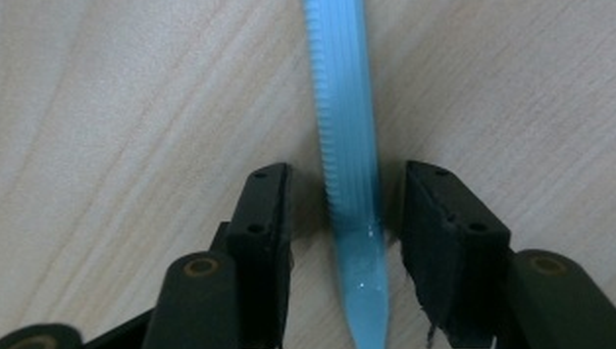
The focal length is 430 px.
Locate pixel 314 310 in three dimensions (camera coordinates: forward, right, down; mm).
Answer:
(124, 2, 40)

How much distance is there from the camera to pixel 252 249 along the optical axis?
0.070 metres

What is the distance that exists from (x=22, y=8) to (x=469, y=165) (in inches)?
4.50

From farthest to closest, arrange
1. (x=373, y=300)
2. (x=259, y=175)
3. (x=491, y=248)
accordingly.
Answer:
(x=373, y=300) > (x=259, y=175) > (x=491, y=248)

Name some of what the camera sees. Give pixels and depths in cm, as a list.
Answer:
- ribbed handle (350,79): 9.7 cm

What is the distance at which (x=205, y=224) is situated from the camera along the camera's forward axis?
11.6 centimetres

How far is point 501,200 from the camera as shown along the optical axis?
4.34 inches

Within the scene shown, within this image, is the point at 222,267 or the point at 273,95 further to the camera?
the point at 273,95

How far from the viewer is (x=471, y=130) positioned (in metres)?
0.104

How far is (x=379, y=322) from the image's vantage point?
0.120 meters

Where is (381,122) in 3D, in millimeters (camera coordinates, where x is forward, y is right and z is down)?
(105, 18, -13)

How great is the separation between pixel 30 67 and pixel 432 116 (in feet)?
0.325

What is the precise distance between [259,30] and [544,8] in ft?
0.213

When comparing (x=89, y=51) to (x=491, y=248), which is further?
(x=89, y=51)

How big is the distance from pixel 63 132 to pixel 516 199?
11.8cm

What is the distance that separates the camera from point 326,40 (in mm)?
95

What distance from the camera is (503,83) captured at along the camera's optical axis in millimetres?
100

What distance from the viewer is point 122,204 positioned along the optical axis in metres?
0.116
